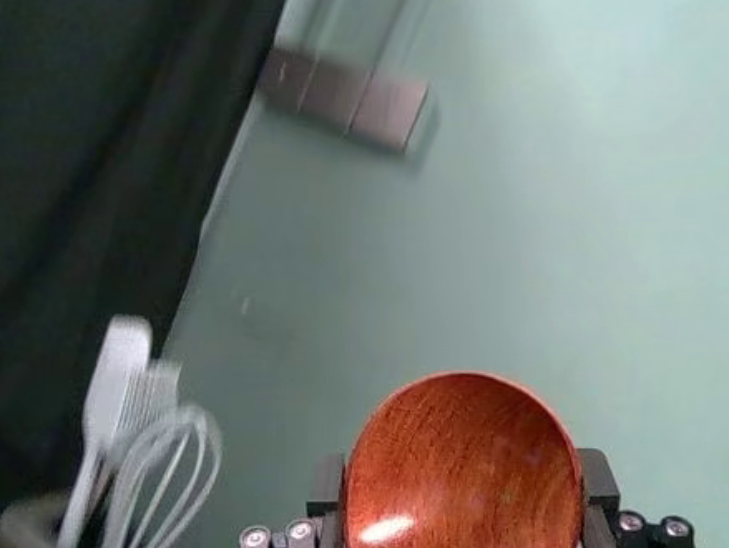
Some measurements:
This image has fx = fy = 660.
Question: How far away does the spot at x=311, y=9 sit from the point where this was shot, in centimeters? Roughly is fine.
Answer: around 94 centimeters

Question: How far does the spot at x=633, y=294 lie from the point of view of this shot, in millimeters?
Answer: around 744 millimeters

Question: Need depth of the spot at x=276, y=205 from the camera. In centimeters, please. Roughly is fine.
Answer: around 96 centimeters

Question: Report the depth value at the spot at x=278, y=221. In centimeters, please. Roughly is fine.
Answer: around 96 centimeters

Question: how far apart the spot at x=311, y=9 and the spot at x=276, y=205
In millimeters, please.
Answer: around 292 millimeters

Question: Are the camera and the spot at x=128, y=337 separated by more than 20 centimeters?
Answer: yes

